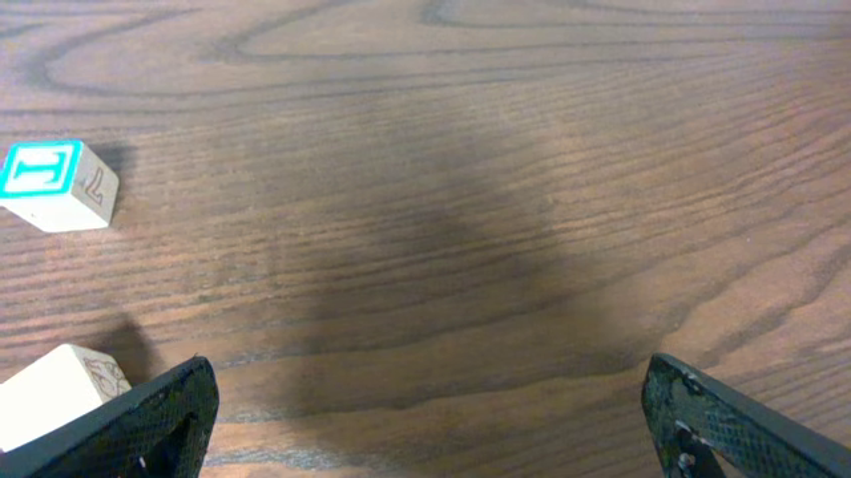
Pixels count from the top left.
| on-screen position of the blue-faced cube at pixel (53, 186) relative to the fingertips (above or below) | above |
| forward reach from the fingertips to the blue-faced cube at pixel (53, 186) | 102 mm |
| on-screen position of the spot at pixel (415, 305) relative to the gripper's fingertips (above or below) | above |
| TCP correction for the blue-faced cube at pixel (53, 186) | left by 157 mm, then up by 15 mm |
